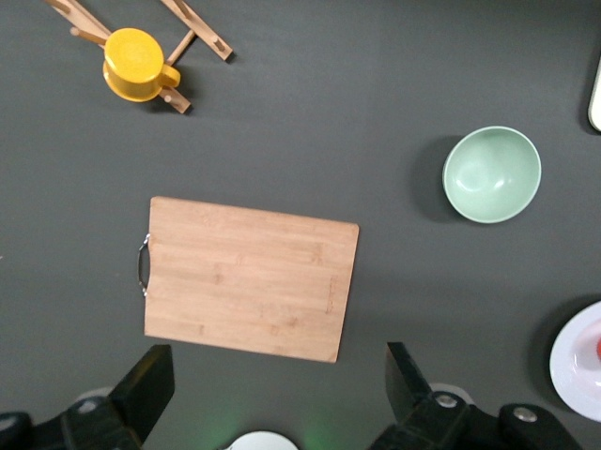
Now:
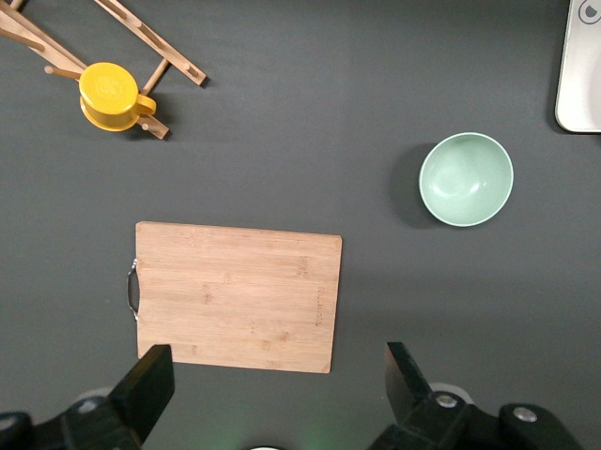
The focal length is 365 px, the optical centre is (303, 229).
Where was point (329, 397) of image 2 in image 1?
[333, 387]
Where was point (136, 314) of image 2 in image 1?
[145, 290]
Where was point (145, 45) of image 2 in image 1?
[172, 15]
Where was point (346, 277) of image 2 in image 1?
[360, 266]
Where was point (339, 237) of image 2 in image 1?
[356, 225]
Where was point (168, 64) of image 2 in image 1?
[194, 36]
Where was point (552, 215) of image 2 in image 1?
[576, 217]
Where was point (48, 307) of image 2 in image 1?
[57, 276]
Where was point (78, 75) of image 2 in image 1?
[103, 40]
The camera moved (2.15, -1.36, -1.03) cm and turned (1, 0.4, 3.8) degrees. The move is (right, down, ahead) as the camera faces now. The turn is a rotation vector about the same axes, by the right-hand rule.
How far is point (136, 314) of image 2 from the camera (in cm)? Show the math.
In image 1: (145, 290)
Lens distortion: small
Without the rotation = (145, 290) rotated by (-1, -0.4, -3.8) degrees = (146, 307)
Parallax in x = 146 − 136 = 10 px
Pixels from centre = 146 − 303 = -157 px
Depth = (focal length × move right − pixels from centre × move ahead) / parallax = (365 × 2.15 − (-157) × (-1.03)) / 10 = (784.75 − 161.71) / 10 = 623.04 / 10 = 62.3 cm
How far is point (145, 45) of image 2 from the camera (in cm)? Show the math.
In image 1: (172, 15)
Lens distortion: small
Without the rotation = (172, 15) rotated by (-1, -0.4, -3.8) degrees = (157, 32)
Parallax in y = 32 − 45 = -13 px
Pixels from centre = 32 − 229 = -197 px
Depth = (focal length × move down − pixels from centre × move ahead) / parallax = (365 × (-1.36) − (-197) × (-1.03)) / (-13) = (-496.4 − 202.91) / (-13) = -699.31 / (-13) = 53.8 cm
